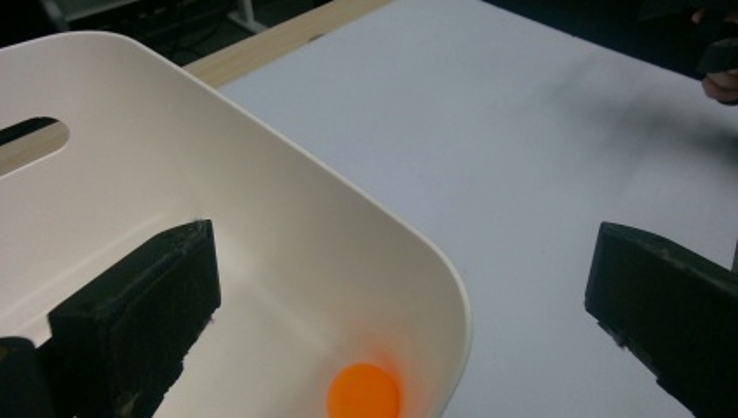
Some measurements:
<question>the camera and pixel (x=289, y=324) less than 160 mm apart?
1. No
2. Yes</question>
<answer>1</answer>
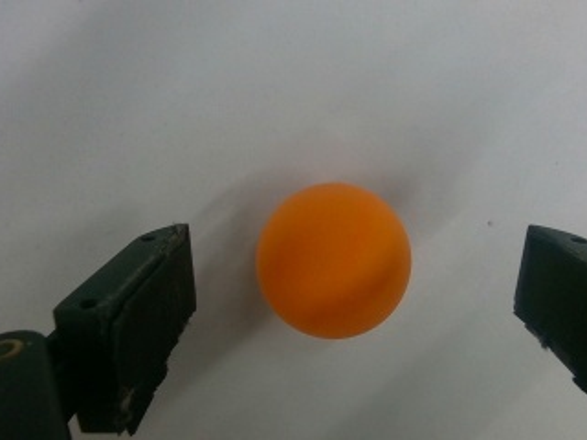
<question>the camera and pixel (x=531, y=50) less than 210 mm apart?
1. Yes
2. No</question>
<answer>1</answer>
